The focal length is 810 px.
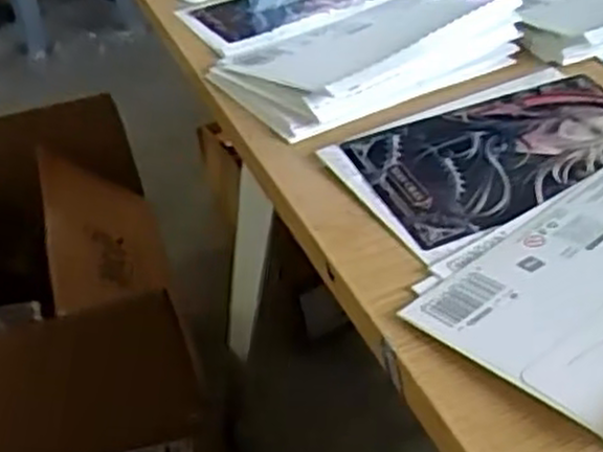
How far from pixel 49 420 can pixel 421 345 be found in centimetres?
70.1

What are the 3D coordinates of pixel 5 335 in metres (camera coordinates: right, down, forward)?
(-0.306, 0.115, 0.887)

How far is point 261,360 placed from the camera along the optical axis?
1254 mm

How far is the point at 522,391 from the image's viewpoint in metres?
0.306

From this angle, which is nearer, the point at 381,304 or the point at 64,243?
the point at 381,304

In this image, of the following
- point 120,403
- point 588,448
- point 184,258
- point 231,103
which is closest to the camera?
point 588,448

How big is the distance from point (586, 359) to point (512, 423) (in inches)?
1.57

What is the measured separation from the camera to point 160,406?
95.4 cm

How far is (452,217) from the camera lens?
0.410m

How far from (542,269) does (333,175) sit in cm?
14.4

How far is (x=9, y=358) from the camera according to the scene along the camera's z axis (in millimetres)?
902

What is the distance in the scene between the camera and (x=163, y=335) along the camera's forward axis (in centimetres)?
89.4

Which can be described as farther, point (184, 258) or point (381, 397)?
point (184, 258)

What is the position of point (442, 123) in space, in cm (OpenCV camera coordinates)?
(8.5, -6.1, 47.8)

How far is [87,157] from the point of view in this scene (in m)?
1.303

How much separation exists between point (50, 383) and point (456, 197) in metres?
0.641

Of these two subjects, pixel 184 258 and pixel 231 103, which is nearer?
pixel 231 103

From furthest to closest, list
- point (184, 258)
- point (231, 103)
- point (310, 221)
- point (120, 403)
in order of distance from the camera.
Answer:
point (184, 258)
point (120, 403)
point (231, 103)
point (310, 221)

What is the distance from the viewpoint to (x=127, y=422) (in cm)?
95.6

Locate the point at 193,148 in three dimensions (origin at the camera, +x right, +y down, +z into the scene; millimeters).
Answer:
(-206, -151, 1604)

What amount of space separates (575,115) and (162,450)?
27.21 inches

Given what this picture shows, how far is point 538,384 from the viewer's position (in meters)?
0.304

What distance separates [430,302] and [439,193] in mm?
90
